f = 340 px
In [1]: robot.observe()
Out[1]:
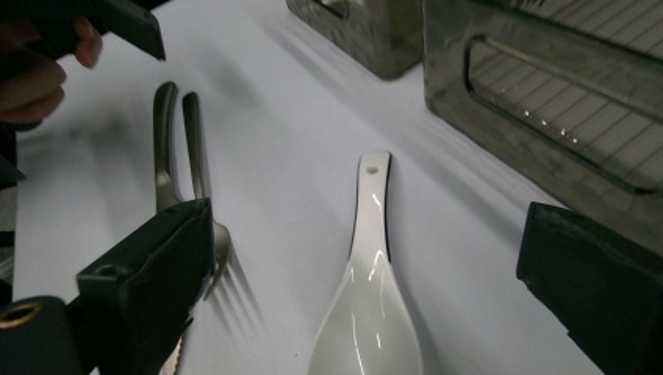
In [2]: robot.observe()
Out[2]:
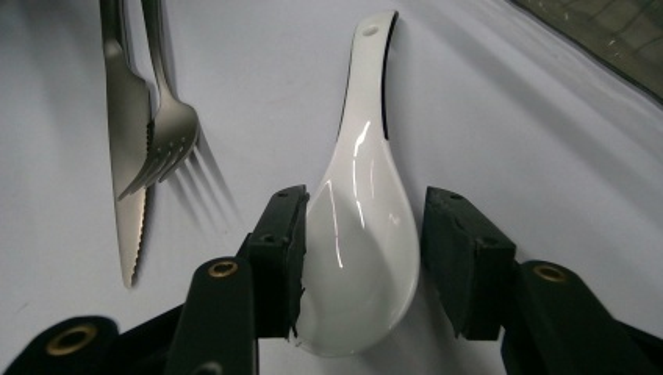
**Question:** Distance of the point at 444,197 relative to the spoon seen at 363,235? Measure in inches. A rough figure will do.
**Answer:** 1 in.

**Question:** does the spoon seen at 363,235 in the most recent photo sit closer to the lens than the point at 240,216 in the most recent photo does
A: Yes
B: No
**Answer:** A: Yes

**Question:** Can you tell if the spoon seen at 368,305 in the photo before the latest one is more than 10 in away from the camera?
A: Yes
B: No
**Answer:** B: No

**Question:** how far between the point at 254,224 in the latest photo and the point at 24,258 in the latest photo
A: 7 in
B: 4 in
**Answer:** B: 4 in

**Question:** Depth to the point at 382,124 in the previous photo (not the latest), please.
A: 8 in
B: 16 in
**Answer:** A: 8 in

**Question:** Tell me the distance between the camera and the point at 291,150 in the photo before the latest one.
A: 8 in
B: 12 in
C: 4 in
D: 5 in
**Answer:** A: 8 in

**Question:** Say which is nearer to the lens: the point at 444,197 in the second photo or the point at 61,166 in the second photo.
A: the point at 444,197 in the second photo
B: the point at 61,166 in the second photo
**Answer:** A: the point at 444,197 in the second photo

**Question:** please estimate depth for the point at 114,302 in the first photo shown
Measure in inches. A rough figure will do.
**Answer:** 2 in.

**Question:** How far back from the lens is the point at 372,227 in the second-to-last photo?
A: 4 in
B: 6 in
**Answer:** B: 6 in

